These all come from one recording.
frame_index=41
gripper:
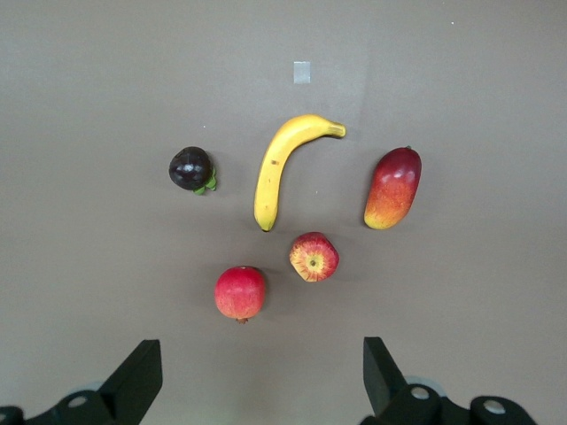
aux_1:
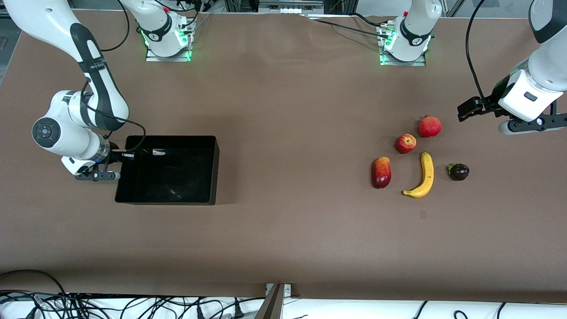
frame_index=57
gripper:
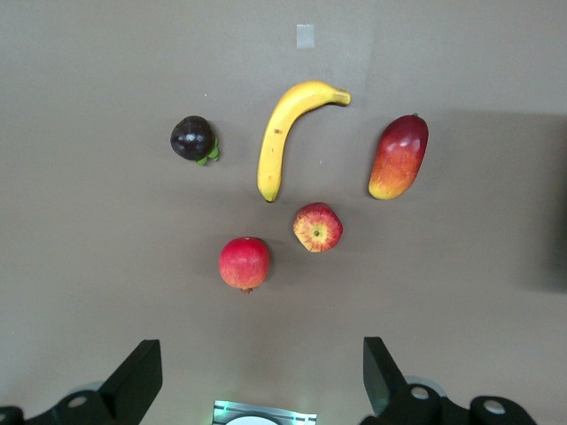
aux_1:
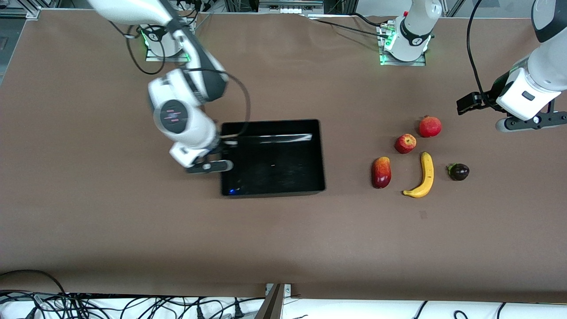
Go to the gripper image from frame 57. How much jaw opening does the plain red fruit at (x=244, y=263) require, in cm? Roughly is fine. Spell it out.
Seven centimetres.

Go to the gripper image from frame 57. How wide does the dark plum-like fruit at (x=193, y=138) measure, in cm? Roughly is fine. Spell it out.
Six centimetres.

